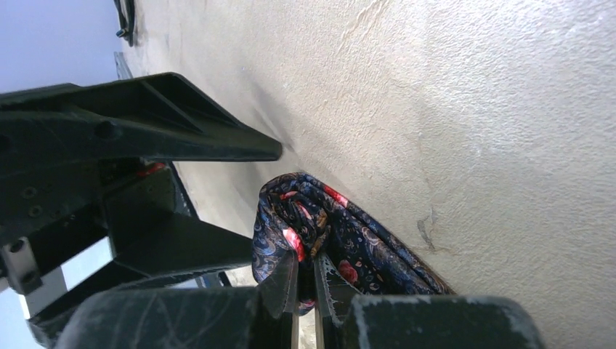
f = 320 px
- measured depth of the spot at column 485, row 95: 8.6 cm
- measured depth of the spot at column 104, row 194: 17.1 cm
- measured depth of the spot at column 148, row 131: 13.5 cm
- measured depth of the spot at column 110, row 233: 18.0 cm
- measured depth of the spot at column 410, row 183: 11.5 cm
